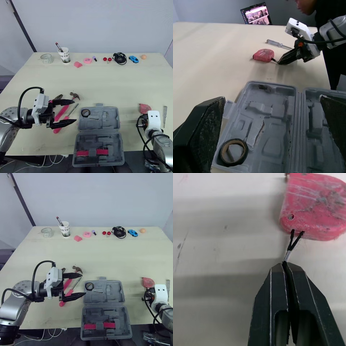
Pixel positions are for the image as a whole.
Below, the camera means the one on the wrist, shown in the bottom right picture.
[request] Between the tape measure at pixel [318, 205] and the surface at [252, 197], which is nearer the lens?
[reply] The tape measure at pixel [318, 205]
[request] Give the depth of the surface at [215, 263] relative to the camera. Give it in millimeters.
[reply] 111 millimeters
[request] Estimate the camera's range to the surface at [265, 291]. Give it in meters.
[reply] 0.066 meters
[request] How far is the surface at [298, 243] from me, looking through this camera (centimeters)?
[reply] 10.7 centimeters
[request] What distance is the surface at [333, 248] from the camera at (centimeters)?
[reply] 10.5 centimeters
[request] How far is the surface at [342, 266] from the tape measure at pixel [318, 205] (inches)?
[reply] 2.0 inches
